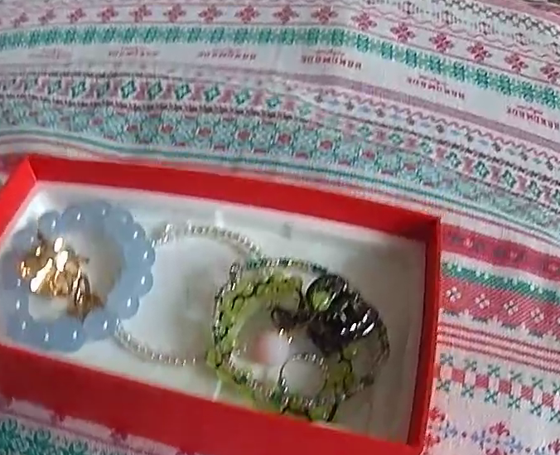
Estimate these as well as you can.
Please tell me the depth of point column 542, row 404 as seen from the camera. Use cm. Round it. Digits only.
19
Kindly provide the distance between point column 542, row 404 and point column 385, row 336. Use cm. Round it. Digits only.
9
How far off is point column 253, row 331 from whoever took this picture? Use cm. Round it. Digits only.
17
